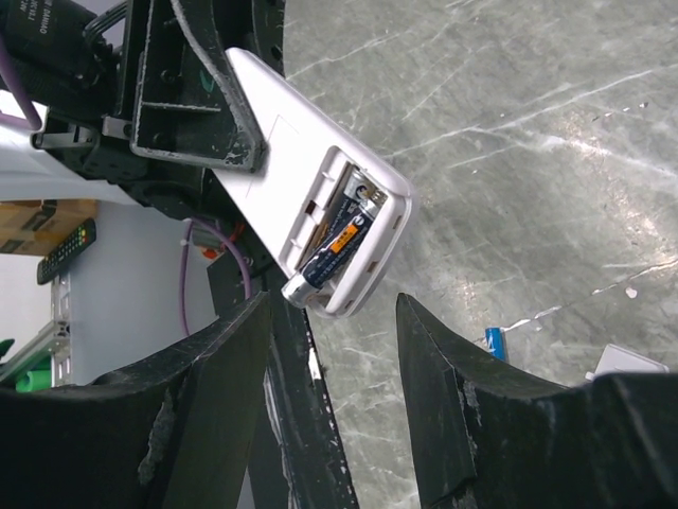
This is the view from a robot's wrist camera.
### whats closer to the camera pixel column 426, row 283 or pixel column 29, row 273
pixel column 426, row 283

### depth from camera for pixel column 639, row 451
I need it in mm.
roughly 30mm

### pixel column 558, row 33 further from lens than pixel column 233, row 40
yep

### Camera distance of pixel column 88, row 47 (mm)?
roughly 237mm

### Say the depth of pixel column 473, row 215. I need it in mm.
roughly 335mm

